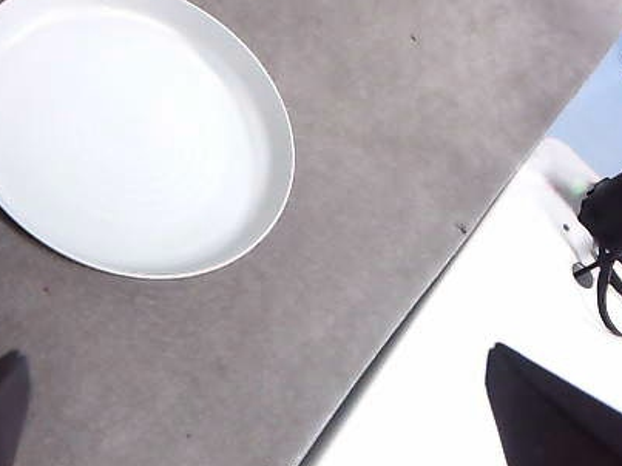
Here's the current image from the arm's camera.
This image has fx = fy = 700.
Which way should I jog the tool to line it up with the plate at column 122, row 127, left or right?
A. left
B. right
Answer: A.
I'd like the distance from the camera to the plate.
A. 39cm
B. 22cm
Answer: A.
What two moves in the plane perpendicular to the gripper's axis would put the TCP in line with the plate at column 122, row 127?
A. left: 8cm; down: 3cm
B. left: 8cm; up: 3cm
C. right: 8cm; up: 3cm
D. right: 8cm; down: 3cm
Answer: A.
